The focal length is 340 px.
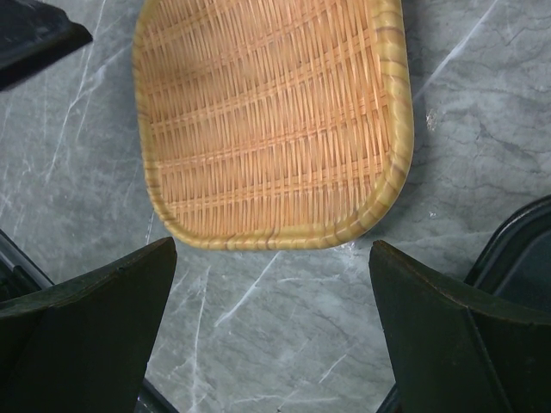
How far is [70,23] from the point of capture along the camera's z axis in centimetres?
19.2

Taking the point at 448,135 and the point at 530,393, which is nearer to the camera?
the point at 530,393

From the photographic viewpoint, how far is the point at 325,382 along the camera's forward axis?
0.220m

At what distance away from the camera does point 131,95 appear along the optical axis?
304 millimetres

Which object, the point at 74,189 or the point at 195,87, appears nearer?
the point at 195,87

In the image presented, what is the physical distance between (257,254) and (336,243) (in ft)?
0.249

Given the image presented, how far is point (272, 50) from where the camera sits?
0.209 m

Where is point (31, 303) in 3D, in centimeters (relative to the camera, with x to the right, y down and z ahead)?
(-5.9, 2.3, 7.8)

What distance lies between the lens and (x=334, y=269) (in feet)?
0.691

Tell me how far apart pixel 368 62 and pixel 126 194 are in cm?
25.0

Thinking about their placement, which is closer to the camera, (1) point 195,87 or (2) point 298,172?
(2) point 298,172

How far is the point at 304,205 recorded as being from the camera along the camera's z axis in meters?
0.199

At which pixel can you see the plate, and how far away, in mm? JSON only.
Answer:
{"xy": [271, 120], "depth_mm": 214}

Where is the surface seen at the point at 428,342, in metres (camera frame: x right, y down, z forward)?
(0.038, 0.036, 0.087)

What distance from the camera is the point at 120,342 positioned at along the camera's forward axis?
0.333 feet

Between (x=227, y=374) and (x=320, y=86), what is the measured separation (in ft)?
0.739

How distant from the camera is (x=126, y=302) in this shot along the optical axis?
10.5 centimetres

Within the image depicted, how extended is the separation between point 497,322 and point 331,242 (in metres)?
0.124
